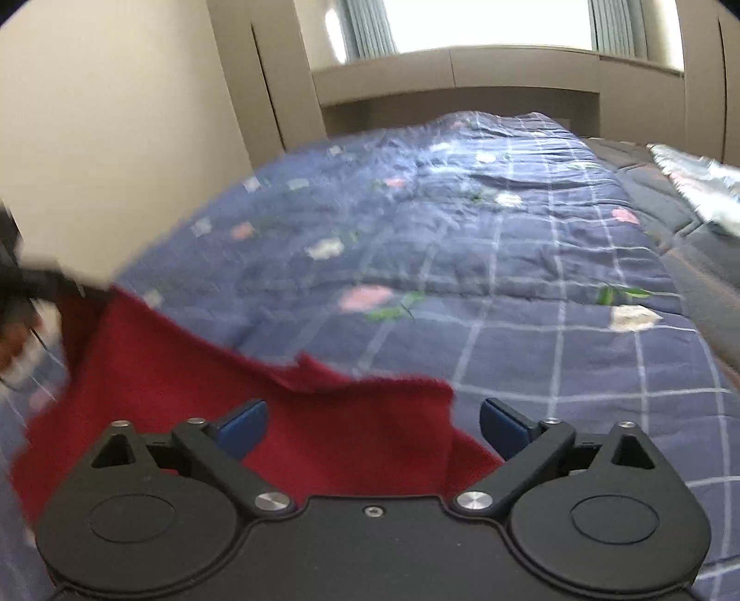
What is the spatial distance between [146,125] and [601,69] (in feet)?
6.828

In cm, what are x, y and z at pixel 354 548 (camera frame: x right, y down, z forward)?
(-0.3, 3.6, 4.5)

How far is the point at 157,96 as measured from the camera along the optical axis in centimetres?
117.1

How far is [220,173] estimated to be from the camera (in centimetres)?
167.4

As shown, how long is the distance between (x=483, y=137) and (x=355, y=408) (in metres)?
0.820

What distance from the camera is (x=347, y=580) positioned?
0.038m

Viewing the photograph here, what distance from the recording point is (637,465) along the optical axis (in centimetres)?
6.5

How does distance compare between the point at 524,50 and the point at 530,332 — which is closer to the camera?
the point at 530,332

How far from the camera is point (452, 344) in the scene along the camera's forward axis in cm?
26.6

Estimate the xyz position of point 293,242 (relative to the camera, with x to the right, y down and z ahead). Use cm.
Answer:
(-12.1, -11.2, 50.1)

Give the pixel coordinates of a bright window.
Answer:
(486, 23)

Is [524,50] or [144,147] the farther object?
[144,147]

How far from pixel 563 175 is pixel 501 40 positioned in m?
1.682

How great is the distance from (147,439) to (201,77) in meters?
2.062

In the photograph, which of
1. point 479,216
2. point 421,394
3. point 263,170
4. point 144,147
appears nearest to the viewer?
point 421,394

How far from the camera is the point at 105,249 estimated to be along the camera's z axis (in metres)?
1.112

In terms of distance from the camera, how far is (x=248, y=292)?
0.416m

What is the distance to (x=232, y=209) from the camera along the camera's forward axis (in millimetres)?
716
